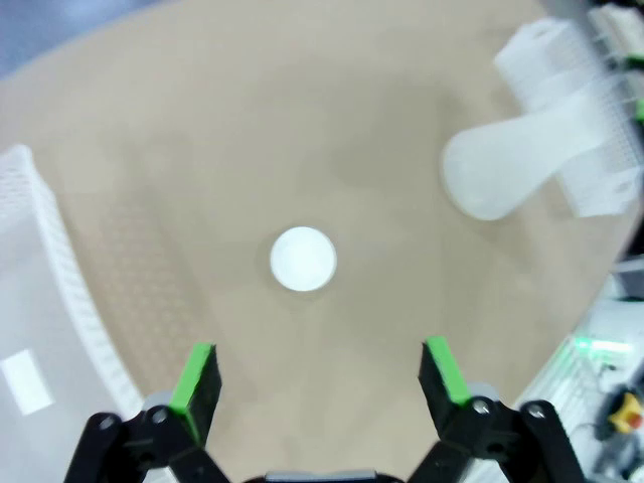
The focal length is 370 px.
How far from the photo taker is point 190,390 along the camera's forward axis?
4.18 inches

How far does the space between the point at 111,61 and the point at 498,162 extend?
394 mm

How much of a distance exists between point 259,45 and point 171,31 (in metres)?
0.094

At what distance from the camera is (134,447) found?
0.273ft

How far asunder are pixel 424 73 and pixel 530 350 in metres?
0.359

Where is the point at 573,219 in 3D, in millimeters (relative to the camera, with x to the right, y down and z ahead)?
(370, -42, 443)

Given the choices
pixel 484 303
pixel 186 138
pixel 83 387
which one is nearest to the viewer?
pixel 83 387

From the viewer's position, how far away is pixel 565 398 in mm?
573

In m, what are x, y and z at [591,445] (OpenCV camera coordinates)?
(0.644, 0.468, 0.598)

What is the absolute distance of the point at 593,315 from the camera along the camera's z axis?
1.984 feet

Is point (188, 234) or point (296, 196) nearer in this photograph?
point (188, 234)

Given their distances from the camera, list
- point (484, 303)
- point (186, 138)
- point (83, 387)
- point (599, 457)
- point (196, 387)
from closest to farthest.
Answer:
point (196, 387) < point (83, 387) < point (186, 138) < point (484, 303) < point (599, 457)

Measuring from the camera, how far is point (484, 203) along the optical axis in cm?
36.6

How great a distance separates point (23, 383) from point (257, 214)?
0.835 ft

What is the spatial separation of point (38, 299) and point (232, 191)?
0.192 meters

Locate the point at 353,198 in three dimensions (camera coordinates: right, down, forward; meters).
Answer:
(0.030, -0.046, 0.333)

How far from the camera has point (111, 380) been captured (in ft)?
0.703

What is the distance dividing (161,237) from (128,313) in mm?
67

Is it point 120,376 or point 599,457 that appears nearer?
point 120,376

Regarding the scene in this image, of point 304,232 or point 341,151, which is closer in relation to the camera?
point 304,232

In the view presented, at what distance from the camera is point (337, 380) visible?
0.302 metres

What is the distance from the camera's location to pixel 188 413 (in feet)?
0.322

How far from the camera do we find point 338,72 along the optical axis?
352 mm
